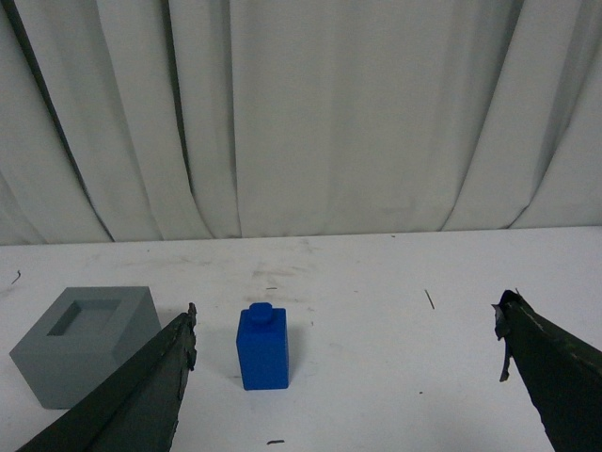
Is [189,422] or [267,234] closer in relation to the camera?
[189,422]

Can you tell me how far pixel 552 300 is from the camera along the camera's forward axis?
1.591ft

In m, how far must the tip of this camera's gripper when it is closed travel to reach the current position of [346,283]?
0.430

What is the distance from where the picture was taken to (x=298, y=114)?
495 mm

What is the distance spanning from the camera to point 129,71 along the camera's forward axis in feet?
1.465

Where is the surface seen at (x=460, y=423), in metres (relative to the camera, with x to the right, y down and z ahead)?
(0.147, 0.179, 0.344)

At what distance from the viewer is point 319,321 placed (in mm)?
463

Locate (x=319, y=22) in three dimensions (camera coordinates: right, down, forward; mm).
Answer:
(21, -243, 435)

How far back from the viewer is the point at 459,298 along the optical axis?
0.494m

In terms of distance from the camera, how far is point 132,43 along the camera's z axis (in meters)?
0.429

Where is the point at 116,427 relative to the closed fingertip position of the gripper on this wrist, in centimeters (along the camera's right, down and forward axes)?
(-4.1, 1.2, -3.5)

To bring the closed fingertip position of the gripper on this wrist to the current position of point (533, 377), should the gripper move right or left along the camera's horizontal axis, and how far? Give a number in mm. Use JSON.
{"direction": "right", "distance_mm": 46}

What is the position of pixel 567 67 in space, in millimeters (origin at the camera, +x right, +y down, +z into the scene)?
(343, -210, 479)

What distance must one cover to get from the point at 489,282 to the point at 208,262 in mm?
411

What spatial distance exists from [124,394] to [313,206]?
527 mm

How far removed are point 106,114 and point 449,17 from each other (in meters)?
0.443

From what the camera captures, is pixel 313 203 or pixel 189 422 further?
pixel 313 203

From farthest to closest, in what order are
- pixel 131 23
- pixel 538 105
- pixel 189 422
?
pixel 538 105 > pixel 131 23 > pixel 189 422

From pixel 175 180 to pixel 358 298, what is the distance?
30.7 centimetres

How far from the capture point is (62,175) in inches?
21.13

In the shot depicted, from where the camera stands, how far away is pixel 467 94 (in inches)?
19.34

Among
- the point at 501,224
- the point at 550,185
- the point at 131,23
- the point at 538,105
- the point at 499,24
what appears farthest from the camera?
the point at 501,224

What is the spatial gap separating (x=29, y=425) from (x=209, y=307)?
212 millimetres

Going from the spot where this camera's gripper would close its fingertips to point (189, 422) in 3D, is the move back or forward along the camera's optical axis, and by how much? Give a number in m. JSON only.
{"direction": "forward", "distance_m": 0.250}

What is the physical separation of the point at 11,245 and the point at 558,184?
89.6 cm

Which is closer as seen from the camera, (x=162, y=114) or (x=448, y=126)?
(x=162, y=114)

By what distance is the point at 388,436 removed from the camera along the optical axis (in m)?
0.335
